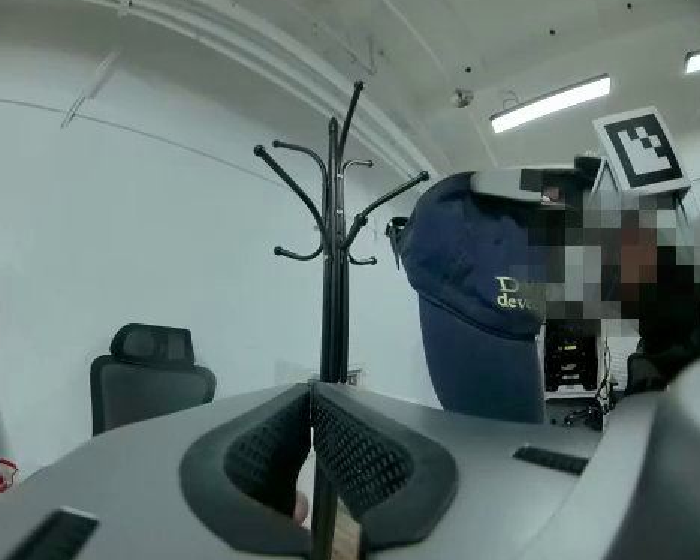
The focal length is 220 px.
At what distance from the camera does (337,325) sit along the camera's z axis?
0.427 meters

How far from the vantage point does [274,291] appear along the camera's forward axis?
4.710ft

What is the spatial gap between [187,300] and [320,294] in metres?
0.966

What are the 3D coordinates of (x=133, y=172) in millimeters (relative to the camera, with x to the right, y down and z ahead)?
(-1165, -600, 829)

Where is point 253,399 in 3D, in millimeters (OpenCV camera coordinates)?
(-41, 53, 87)

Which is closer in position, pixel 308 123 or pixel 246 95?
pixel 246 95

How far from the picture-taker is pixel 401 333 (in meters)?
2.570

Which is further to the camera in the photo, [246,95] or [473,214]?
[246,95]

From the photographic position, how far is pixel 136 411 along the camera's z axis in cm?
61.2

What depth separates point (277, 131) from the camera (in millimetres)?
1665

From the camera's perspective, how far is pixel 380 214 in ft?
8.757

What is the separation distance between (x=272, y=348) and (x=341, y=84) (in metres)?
1.948

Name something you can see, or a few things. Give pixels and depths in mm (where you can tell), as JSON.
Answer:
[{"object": "cap", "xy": [480, 298]}, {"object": "stand", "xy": [335, 253], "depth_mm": 459}]

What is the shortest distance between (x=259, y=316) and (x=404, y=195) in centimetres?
283.5

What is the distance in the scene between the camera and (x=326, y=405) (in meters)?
0.095

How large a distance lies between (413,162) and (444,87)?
1.269 metres

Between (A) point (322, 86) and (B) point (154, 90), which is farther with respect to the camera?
(A) point (322, 86)

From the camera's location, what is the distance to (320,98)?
148.2 centimetres
